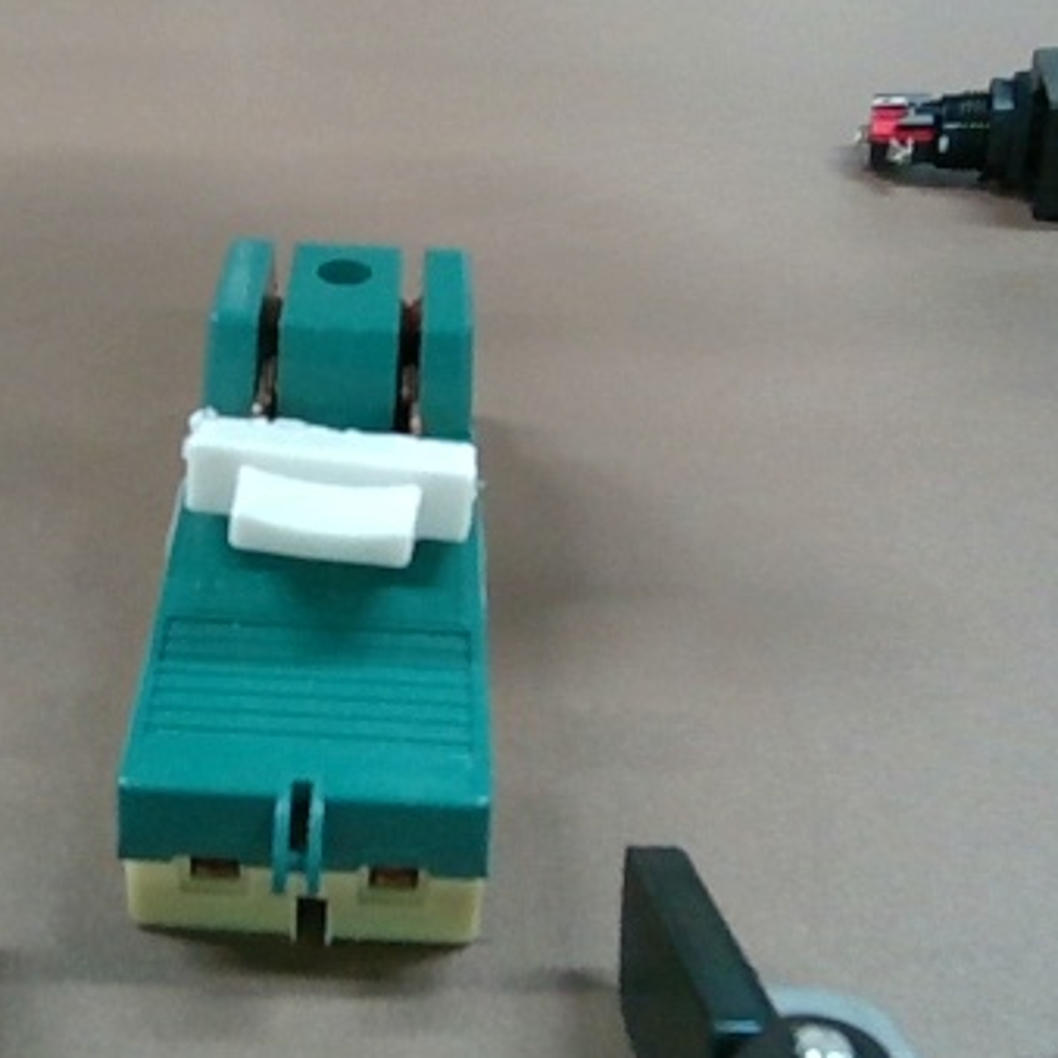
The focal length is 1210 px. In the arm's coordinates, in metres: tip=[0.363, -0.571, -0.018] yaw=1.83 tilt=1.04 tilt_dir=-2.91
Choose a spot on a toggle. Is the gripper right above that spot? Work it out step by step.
Toggle: at (332, 491)
Where the gripper would land: (274, 917)
Gap right in the picture ≈ 0.007 m
Gap up in the picture ≈ 0.026 m
Picture right, in the arm's axes = (cos(yaw), sin(yaw)) = (cos(1.83), sin(1.83)) = (-0.256, 0.967)
Picture up, in the arm's axes = (-sin(yaw), cos(yaw)) = (-0.967, -0.256)
Move = gap right × picture right + gap up × picture up = 0.007 × (-0.256, 0.967) + 0.026 × (-0.967, -0.256) = (-0.027, 0.000) m
Goal = tip + move = (0.363, -0.571) + (-0.027, 0.000) = (0.336, -0.571) m
Length of the move = √((-0.027)² + 0.000²) = 0.027 m
Lined up (within 0.02 m)? 0.027 ≥ 0.02, so no
